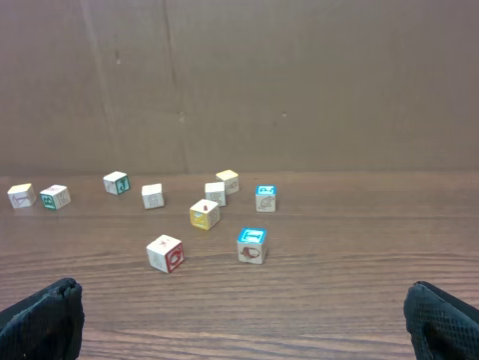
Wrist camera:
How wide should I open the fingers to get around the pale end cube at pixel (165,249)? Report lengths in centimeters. roughly 4.5 cm
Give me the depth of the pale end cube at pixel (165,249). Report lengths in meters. roughly 0.376 m
